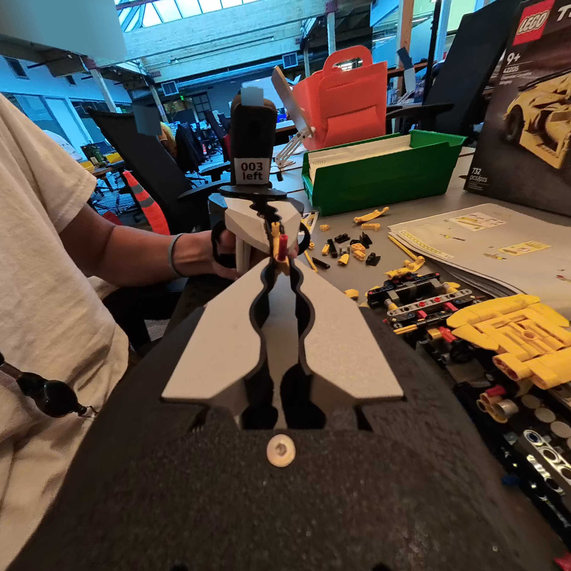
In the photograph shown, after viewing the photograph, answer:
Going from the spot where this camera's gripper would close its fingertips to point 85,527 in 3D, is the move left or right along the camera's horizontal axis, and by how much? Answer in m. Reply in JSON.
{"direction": "left", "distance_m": 0.033}

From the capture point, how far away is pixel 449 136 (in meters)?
0.472

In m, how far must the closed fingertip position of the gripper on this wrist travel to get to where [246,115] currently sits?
0.169

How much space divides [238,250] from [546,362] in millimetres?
206

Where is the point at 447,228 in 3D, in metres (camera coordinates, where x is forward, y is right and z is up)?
(0.385, 0.260, 0.091)

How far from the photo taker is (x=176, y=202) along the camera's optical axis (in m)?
1.060

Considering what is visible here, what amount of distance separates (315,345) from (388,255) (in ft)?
1.063

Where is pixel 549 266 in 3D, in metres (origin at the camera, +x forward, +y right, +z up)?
(0.263, 0.290, 0.021)

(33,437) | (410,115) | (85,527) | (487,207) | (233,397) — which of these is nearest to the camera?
(85,527)

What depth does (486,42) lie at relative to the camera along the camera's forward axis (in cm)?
91.8

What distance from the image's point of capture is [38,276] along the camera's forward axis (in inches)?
9.64

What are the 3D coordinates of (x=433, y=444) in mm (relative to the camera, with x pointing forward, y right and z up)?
(54, 33, -36)

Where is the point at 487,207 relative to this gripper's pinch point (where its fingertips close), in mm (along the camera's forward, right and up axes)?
(268, 355, 122)

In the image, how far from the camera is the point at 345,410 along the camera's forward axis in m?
0.060

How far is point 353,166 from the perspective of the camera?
0.454 m

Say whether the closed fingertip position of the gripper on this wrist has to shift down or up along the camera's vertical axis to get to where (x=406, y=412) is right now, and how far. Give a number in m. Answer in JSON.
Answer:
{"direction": "down", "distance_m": 0.047}

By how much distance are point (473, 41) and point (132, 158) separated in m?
1.462

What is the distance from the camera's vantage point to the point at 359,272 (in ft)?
1.113

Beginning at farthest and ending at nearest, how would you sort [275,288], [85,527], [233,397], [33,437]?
[275,288]
[33,437]
[233,397]
[85,527]

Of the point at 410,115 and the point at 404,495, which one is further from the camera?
the point at 410,115

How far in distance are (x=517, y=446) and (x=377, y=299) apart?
155 mm

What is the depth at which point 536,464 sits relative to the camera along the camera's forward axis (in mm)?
130

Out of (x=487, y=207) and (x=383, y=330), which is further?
(x=487, y=207)

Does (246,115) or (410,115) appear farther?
(410,115)

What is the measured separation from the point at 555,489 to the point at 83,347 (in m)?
0.391

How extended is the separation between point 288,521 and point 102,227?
0.475 metres

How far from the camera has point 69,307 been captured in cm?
26.4
